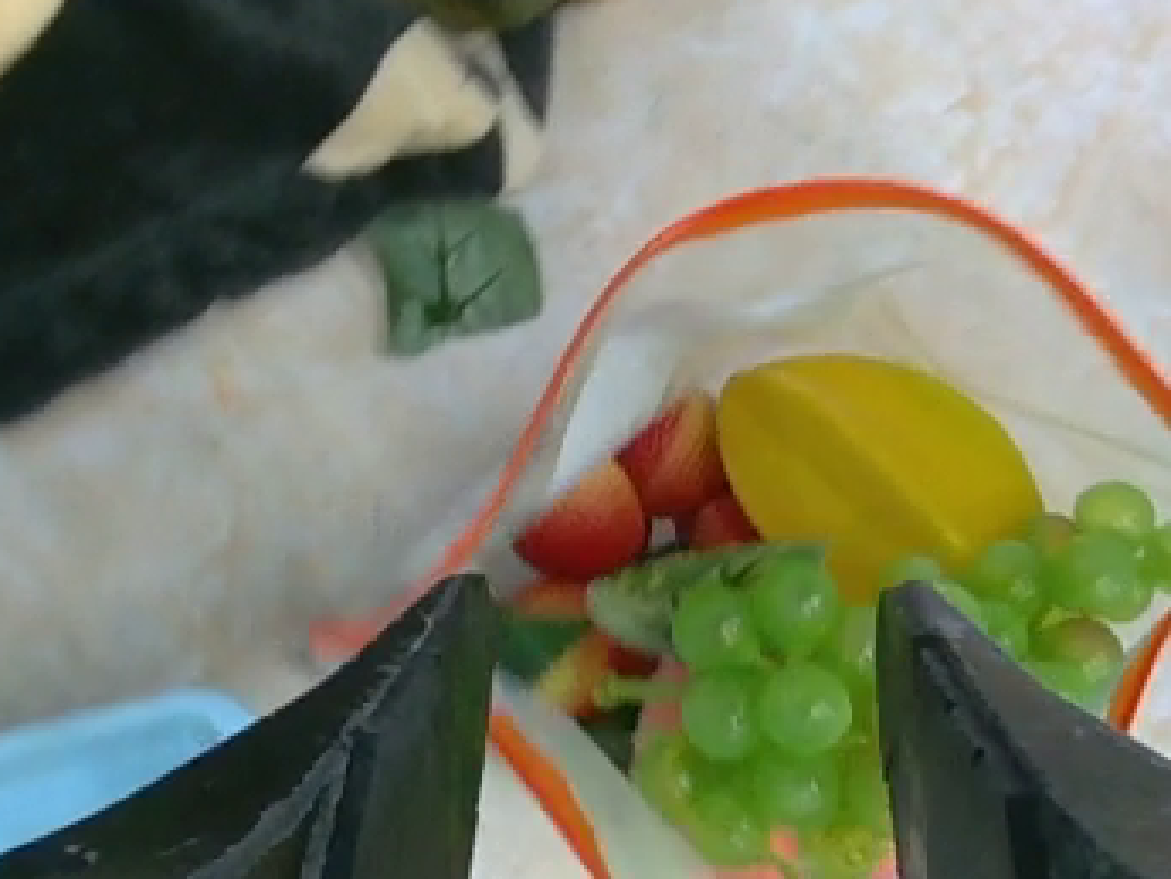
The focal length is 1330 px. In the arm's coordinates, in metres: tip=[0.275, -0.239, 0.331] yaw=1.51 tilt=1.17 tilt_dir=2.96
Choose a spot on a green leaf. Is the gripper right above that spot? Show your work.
Green leaf: pixel (463, 273)
Where the gripper would land: (450, 761)
Error right in the image: about -0.005 m
Error up in the image: about 0.170 m
Image right, in the arm's axes = (cos(yaw), sin(yaw)) = (cos(1.51), sin(1.51)) = (0.061, 0.998)
Image up, in the arm's axes = (-sin(yaw), cos(yaw)) = (-0.998, 0.061)
Move = error right * image right + error up * image up = -0.005 * (0.061, 0.998) + 0.170 * (-0.998, 0.061) = (-0.170, 0.005) m
Goal = tip + move = (0.275, -0.239) + (-0.170, 0.005) = (0.105, -0.234) m
Length of the move = sqrt((-0.170)^2 + 0.005^2) = 0.170 m
Lined up (within 0.02 m)? 0.170 >= 0.02, so no
